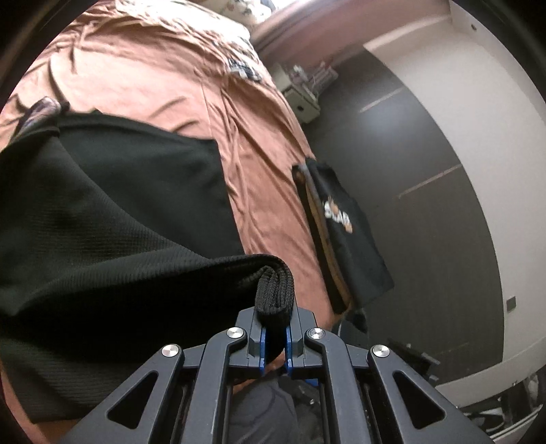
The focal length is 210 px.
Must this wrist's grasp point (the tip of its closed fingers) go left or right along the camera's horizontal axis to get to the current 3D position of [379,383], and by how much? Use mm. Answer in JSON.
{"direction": "right", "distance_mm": 35}

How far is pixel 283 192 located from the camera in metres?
0.431

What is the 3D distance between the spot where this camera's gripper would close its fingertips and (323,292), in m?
0.310

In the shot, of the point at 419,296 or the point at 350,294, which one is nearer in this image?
the point at 350,294

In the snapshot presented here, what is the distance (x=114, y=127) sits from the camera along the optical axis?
179mm

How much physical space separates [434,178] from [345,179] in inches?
25.38

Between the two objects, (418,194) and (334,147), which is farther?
(334,147)

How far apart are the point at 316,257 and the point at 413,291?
1109 mm

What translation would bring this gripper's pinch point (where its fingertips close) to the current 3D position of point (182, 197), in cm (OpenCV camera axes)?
(-10.9, -8.0, 10.0)

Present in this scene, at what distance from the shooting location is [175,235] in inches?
8.04

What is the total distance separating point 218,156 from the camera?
306 mm

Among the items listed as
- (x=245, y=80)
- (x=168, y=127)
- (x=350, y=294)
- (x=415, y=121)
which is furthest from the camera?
(x=415, y=121)

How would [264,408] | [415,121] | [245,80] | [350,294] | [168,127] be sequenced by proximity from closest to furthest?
1. [264,408]
2. [168,127]
3. [350,294]
4. [245,80]
5. [415,121]

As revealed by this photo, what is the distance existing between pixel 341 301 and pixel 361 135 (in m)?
1.338

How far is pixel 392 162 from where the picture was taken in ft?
3.917

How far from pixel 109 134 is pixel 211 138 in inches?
6.79

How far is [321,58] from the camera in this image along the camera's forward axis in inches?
47.21

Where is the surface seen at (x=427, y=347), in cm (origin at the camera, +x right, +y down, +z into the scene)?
(105.6, 76.7, 100.8)

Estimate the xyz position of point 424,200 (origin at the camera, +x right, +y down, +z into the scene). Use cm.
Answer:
(95.7, -22.6, 107.8)

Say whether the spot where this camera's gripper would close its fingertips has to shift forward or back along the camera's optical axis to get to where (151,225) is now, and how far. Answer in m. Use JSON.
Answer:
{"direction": "forward", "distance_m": 0.056}

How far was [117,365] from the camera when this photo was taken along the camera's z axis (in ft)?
0.389

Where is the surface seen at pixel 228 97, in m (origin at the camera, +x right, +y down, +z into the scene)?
(-0.115, -0.343, 0.429)

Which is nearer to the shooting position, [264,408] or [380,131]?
[264,408]

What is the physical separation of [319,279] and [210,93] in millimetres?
491

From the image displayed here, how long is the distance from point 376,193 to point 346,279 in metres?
1.100

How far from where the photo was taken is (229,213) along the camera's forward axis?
28.3cm

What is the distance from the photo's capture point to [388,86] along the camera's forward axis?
112.4 centimetres
